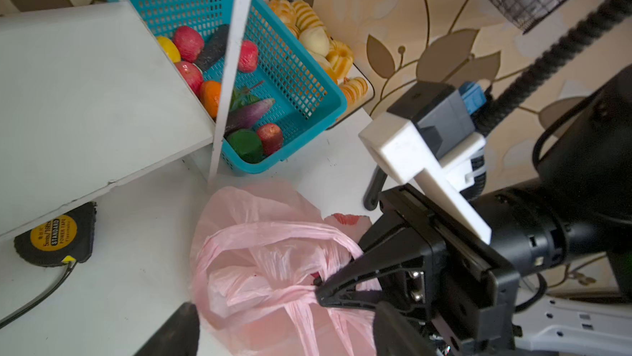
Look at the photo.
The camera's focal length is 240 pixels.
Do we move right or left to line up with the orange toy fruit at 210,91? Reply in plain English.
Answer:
To reach the orange toy fruit at 210,91, the hand has to go left.
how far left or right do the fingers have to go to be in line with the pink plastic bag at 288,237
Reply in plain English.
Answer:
The lateral shift required before the jaws line up with the pink plastic bag at 288,237 is 0.3 centimeters to the right.
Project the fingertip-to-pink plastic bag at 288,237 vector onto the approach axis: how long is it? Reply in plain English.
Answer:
Measured along the approach axis, the fingertips are short of the pink plastic bag at 288,237 by 6.9 centimeters.
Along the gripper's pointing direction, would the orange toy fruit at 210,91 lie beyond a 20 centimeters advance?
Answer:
yes
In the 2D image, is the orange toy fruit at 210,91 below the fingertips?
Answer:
No.
